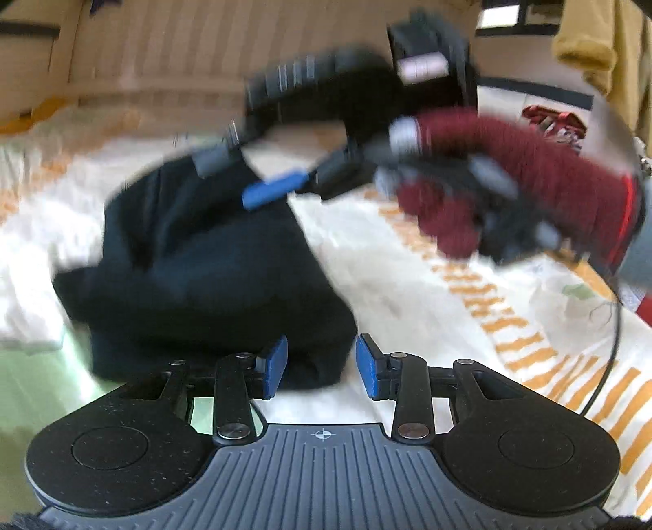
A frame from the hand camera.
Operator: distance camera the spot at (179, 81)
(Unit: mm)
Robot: 990 millimetres
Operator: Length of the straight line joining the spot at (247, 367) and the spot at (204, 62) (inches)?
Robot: 54.1 inches
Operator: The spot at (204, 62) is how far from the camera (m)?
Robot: 0.994 metres
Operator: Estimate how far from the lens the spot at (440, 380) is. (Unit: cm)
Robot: 8.8 centimetres
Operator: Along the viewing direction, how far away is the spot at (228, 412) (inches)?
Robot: 2.6 inches
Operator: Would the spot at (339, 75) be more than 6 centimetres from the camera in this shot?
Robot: Yes
